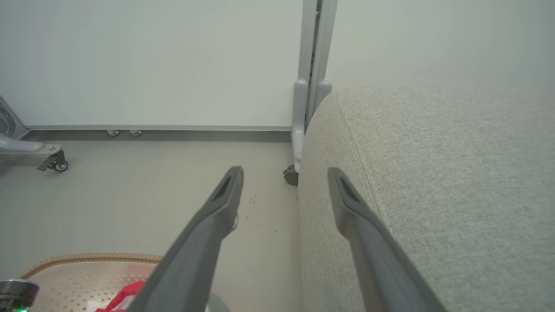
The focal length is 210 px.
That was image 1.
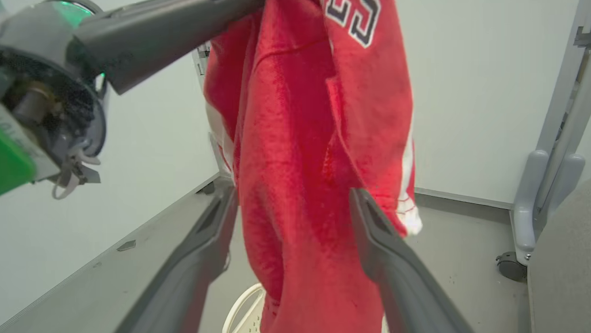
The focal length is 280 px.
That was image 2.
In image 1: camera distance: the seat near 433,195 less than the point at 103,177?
Yes
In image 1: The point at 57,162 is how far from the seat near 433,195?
90.7 cm
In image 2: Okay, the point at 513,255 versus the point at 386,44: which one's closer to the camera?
The point at 386,44
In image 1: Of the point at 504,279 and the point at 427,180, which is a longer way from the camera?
The point at 427,180
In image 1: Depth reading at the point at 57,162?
61.6 cm
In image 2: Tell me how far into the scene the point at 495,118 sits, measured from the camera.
67.4 cm
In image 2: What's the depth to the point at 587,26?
53.3 cm
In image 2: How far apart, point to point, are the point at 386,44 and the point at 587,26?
69.9 cm
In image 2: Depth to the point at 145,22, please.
9.7 cm
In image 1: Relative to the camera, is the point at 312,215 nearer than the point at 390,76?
Yes
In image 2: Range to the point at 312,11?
11.5 cm
